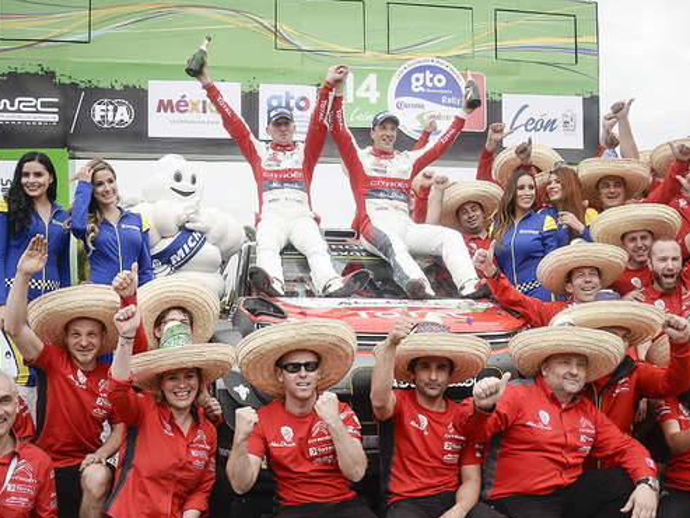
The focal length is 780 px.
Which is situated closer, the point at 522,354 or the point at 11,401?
the point at 11,401

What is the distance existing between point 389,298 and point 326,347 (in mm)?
1688

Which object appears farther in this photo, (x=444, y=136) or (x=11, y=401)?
(x=444, y=136)

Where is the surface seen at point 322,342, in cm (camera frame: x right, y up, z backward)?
(-12, -44, -413)

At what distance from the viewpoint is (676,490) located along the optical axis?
463cm

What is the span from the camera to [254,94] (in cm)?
1094

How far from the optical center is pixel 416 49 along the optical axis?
11.6 meters

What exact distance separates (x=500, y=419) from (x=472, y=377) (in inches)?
19.3

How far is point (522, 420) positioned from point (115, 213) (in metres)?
3.27

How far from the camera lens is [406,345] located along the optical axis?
421 cm

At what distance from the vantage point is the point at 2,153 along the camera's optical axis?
10015mm

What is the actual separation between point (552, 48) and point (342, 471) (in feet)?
31.5

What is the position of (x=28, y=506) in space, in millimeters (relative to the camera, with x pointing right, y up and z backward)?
(-1473, -1151, -3556)

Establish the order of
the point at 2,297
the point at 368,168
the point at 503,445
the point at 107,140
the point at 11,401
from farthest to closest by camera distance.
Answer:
the point at 107,140, the point at 368,168, the point at 2,297, the point at 503,445, the point at 11,401

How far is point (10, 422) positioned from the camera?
3.57 m

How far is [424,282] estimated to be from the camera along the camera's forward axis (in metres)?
5.90

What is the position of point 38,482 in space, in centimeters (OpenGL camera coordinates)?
(-145, -105, -361)

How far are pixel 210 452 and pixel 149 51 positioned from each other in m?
7.86

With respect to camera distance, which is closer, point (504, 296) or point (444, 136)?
point (504, 296)

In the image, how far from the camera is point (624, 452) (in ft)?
14.3

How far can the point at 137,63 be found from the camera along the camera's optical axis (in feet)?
34.7

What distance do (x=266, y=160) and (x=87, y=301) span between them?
114 inches

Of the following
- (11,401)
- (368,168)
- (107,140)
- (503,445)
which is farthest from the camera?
(107,140)
